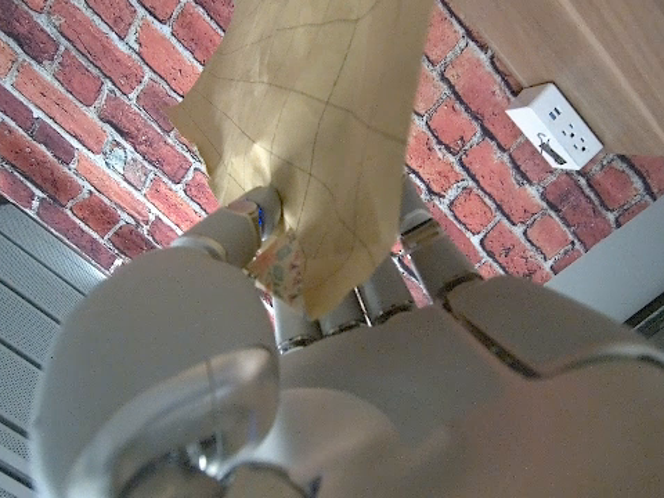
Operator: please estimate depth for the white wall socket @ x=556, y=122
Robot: ~53.5 cm
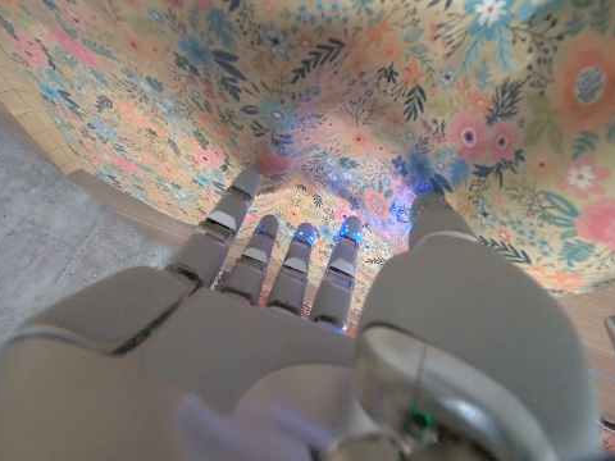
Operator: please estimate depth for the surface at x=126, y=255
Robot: ~67.9 cm
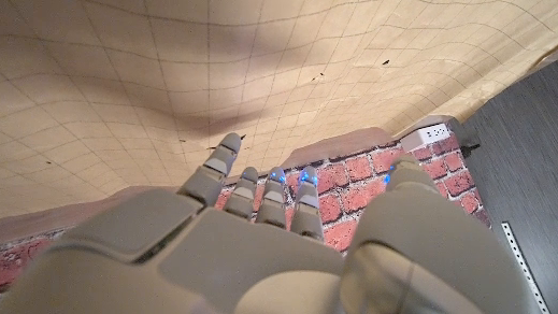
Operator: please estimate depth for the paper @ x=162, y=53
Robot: ~13.5 cm
